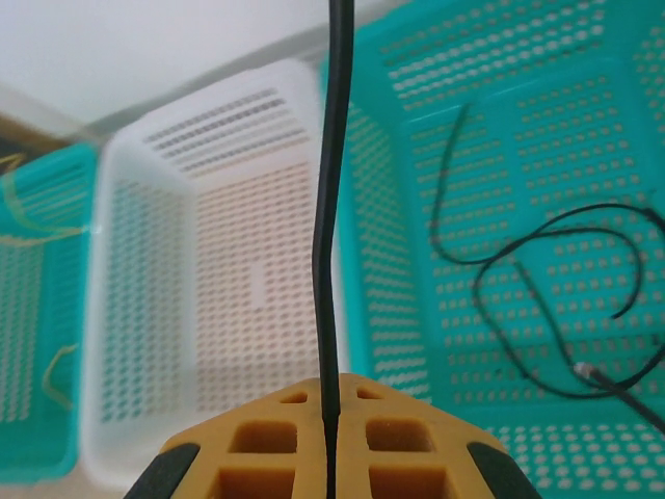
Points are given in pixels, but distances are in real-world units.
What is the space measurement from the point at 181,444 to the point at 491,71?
388 millimetres

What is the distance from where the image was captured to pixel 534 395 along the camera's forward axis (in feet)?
1.03

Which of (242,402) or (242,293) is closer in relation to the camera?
(242,402)

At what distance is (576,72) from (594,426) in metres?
0.29

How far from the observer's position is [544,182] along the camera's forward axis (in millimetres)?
342

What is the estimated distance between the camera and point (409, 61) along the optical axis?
0.35m

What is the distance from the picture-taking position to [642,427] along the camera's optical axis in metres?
0.28

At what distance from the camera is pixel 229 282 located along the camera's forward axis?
1.501 feet

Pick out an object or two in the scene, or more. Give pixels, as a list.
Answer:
- black cable (330, 207)

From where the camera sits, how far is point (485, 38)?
1.092ft

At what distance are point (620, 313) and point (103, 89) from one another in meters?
0.62

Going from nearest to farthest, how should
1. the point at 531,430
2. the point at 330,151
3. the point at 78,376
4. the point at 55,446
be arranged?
1. the point at 330,151
2. the point at 531,430
3. the point at 78,376
4. the point at 55,446

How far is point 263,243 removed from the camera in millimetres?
449

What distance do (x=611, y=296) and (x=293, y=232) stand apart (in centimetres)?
28.7

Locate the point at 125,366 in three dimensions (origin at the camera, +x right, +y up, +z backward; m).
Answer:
(-0.204, -0.119, -0.405)

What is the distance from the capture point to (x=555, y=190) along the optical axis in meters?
0.34

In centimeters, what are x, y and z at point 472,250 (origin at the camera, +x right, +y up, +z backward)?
(12.4, -0.3, -35.6)

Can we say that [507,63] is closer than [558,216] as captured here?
No
